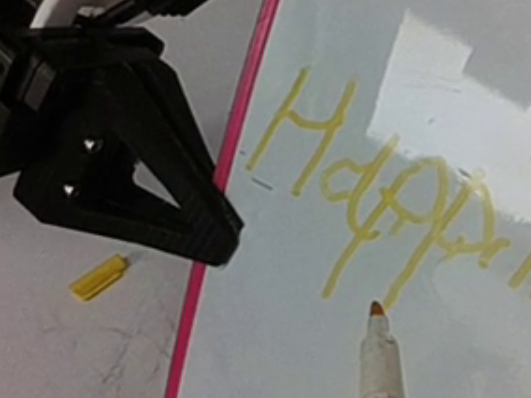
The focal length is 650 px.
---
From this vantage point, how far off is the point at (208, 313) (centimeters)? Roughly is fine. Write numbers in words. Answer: twenty-five centimetres
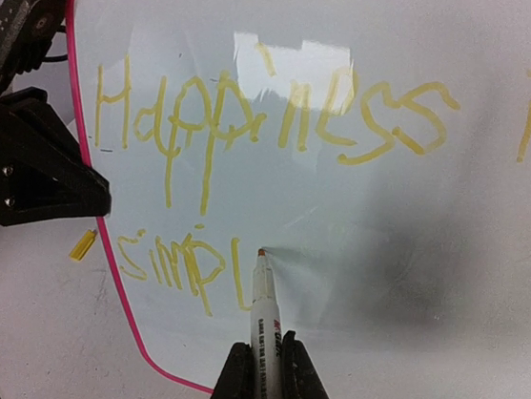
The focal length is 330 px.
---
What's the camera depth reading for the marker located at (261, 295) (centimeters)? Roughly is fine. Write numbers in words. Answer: eleven centimetres
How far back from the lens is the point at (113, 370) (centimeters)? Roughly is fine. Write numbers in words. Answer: twenty-six centimetres
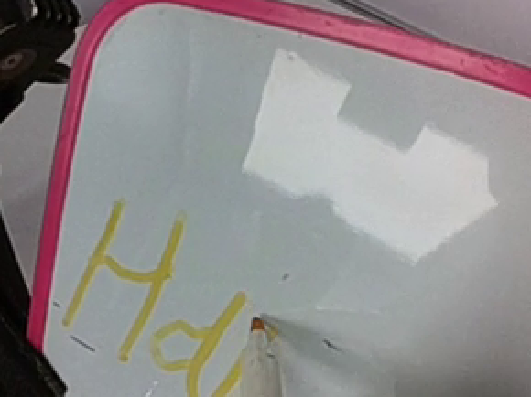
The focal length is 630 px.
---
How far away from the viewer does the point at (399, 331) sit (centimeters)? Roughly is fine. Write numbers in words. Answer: thirteen centimetres
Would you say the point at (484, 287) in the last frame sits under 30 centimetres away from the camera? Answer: yes
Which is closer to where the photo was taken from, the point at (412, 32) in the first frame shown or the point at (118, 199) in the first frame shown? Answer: the point at (412, 32) in the first frame shown
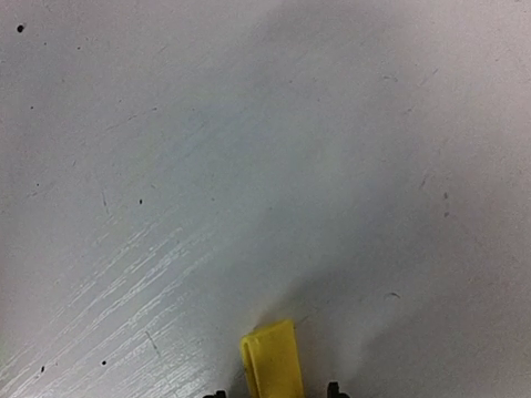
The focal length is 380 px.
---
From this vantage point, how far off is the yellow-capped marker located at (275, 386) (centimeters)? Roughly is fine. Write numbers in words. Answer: eight centimetres
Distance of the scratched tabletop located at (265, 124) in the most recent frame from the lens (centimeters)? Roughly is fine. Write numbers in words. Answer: ten centimetres
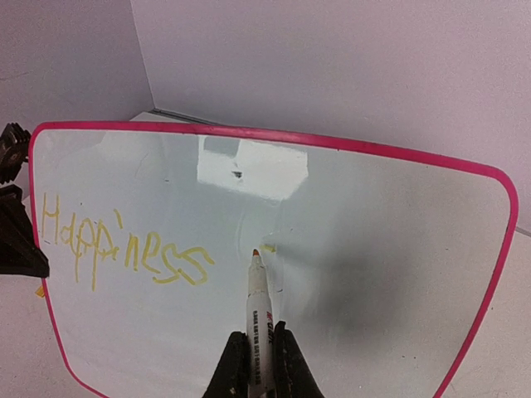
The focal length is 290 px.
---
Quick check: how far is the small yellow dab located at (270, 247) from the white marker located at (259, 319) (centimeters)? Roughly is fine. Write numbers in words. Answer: six centimetres
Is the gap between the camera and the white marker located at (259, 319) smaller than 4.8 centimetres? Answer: no
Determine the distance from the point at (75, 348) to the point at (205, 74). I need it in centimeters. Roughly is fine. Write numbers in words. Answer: sixty centimetres
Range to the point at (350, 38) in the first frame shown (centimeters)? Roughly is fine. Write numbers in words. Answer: twenty centimetres
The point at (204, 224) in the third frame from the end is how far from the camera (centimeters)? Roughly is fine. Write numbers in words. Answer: fifteen centimetres
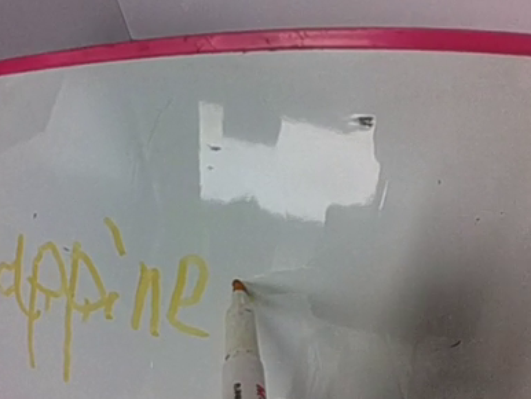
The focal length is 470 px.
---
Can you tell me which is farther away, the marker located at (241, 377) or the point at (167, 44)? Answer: the point at (167, 44)
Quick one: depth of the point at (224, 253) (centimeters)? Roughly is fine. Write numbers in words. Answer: fourteen centimetres
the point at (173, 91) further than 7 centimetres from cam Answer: yes
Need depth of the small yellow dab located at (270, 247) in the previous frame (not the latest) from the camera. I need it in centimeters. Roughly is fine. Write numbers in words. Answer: fifteen centimetres
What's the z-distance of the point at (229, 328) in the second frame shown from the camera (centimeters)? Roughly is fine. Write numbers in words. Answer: seventeen centimetres
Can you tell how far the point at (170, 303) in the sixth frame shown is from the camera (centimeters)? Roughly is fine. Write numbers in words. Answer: fifteen centimetres
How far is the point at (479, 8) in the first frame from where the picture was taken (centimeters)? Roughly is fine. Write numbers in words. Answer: seventeen centimetres
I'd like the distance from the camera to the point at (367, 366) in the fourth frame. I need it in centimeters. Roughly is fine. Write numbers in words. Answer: nine centimetres
